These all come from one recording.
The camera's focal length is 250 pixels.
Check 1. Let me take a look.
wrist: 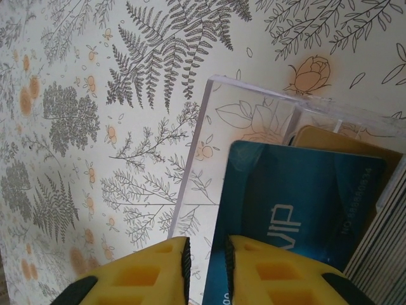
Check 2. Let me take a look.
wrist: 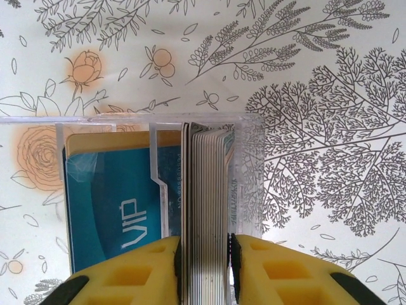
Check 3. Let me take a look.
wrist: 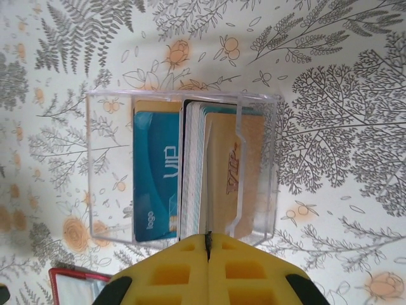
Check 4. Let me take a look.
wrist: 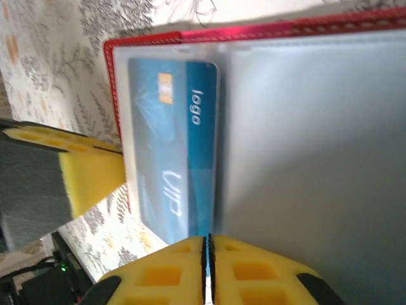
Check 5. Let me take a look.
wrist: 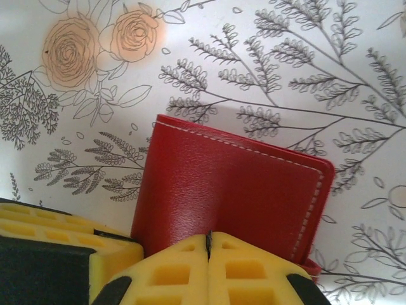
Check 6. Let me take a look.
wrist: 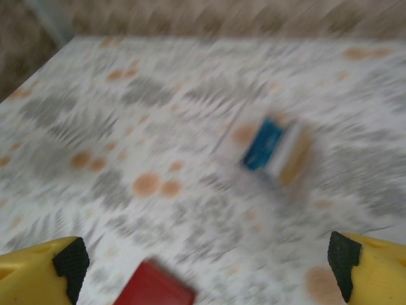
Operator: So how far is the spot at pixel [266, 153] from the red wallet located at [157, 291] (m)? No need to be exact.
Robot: Measured in 3D, the distance from the spot at pixel [266, 153] to the red wallet located at [157, 291] is 0.20 m.
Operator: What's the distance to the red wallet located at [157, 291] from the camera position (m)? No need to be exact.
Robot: The camera depth at the red wallet located at [157, 291] is 0.27 m.
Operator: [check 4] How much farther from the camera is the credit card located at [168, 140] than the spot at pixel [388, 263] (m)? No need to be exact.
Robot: With the spot at pixel [388, 263] set to zero depth, the credit card located at [168, 140] sits at 0.04 m.
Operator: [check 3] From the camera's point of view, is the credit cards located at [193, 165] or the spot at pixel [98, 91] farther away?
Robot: Out of the spot at pixel [98, 91] and the credit cards located at [193, 165], the one further from the camera is the spot at pixel [98, 91].
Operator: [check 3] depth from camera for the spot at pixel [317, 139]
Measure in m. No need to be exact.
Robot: The distance from the camera to the spot at pixel [317, 139] comes out to 0.17 m.
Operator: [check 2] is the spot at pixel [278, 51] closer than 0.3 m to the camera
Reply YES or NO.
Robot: YES
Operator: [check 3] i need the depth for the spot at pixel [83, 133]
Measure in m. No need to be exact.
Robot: Judging by eye, the spot at pixel [83, 133] is 0.26 m from the camera.
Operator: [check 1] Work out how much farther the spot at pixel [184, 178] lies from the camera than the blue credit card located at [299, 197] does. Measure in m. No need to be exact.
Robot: Relative to the camera, the spot at pixel [184, 178] is deeper than the blue credit card located at [299, 197] by 0.10 m.
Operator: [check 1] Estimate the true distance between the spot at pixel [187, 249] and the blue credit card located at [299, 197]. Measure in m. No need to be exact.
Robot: The actual distance between the spot at pixel [187, 249] and the blue credit card located at [299, 197] is close to 0.04 m.
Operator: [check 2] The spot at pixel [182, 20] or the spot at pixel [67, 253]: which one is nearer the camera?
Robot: Looking at the spot at pixel [182, 20] and the spot at pixel [67, 253], what sits nearer the lens is the spot at pixel [182, 20].
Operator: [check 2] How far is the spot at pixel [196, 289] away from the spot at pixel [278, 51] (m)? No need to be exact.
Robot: The vector from the spot at pixel [196, 289] to the spot at pixel [278, 51] has a length of 0.12 m.
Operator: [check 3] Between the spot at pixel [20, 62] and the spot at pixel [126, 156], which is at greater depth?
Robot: Of the spot at pixel [20, 62] and the spot at pixel [126, 156], the more distant from the viewpoint is the spot at pixel [20, 62].
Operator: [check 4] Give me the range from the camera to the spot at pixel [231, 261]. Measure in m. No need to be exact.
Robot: The range from the camera to the spot at pixel [231, 261] is 0.07 m.
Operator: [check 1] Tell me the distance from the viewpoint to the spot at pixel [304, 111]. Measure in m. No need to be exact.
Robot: Seen from the camera, the spot at pixel [304, 111] lies at a depth of 0.13 m.
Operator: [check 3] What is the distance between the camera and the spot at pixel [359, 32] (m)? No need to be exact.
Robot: The range from the camera to the spot at pixel [359, 32] is 0.15 m.
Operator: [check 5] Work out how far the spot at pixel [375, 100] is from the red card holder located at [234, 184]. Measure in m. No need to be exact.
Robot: In the real scene, the spot at pixel [375, 100] and the red card holder located at [234, 184] are separated by 0.06 m, point to point.
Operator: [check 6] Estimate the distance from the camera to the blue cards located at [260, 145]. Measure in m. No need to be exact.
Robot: From the lens, the blue cards located at [260, 145] are about 0.30 m away.
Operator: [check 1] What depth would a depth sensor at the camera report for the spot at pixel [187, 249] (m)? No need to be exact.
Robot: The camera depth at the spot at pixel [187, 249] is 0.09 m.
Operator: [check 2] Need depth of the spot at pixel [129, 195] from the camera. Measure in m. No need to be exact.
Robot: The photo places the spot at pixel [129, 195] at a depth of 0.10 m.
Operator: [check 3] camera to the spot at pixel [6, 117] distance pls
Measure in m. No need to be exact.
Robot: The camera is separated from the spot at pixel [6, 117] by 0.31 m.
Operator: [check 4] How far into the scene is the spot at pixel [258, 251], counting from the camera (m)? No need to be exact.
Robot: From the lens, the spot at pixel [258, 251] is about 0.07 m away.
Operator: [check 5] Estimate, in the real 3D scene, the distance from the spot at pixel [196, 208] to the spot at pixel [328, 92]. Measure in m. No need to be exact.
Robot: Between the spot at pixel [196, 208] and the spot at pixel [328, 92], the distance is 0.07 m.
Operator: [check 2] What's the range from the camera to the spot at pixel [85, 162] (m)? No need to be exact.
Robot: The spot at pixel [85, 162] is at a depth of 0.09 m.
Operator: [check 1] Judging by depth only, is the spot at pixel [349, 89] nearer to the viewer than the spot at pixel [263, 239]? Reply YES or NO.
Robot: NO
